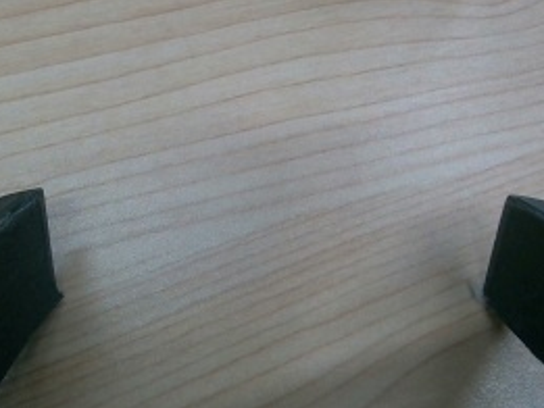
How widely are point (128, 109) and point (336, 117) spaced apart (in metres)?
0.054

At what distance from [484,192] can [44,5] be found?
13.1 cm

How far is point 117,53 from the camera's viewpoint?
12.1 cm

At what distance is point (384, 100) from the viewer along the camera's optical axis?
12.3 centimetres

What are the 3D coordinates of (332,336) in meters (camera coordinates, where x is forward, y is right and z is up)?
(0.096, 0.012, -0.028)

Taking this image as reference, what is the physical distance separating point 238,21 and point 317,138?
0.044 m

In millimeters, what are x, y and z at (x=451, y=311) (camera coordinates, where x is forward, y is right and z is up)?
(101, 38, -23)

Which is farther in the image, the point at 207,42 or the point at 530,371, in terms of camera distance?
the point at 207,42

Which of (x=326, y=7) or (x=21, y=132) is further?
(x=326, y=7)

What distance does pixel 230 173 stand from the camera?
0.359 feet

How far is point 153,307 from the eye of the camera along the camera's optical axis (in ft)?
0.311

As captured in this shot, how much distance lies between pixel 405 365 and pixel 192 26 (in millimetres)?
103

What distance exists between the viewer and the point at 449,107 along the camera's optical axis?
4.87 inches

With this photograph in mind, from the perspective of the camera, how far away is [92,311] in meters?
0.093

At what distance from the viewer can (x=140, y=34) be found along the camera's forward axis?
124 mm

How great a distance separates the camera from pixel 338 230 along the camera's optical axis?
10.6 centimetres

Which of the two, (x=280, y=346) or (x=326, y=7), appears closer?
(x=280, y=346)

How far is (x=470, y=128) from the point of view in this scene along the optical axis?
0.121 meters

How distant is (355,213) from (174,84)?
58 millimetres

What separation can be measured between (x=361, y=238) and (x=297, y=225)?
0.015 m

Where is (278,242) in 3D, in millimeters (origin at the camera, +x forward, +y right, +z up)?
(104, 1, -9)
